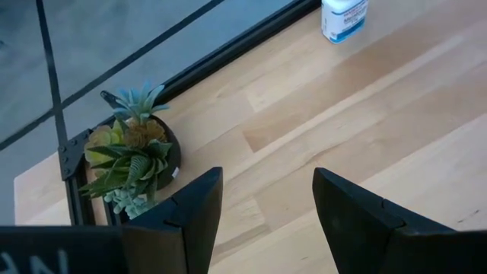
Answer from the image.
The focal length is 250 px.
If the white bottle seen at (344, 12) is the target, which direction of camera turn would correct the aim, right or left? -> Right.
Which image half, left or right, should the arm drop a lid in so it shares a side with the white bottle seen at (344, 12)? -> Right.
